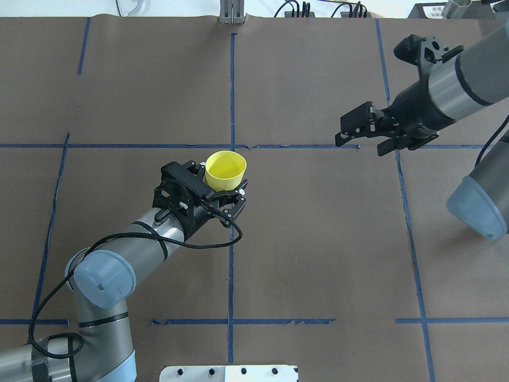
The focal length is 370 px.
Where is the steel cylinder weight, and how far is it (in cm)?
(453, 9), 107.7 cm
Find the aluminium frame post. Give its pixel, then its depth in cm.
(231, 11), 99.2 cm
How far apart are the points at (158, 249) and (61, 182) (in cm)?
45.0
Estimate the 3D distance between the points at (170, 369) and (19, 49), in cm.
89.8
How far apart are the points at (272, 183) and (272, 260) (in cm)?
17.8
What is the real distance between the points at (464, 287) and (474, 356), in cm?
13.4
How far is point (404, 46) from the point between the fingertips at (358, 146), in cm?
17.7
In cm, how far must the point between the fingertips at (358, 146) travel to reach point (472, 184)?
21.6
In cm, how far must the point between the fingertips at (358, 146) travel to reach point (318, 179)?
23.0
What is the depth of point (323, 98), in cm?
94.5
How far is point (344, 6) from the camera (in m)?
1.133
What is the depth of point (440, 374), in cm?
72.7
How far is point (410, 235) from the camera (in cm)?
82.3
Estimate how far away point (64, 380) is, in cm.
52.9
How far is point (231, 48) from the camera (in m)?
0.999
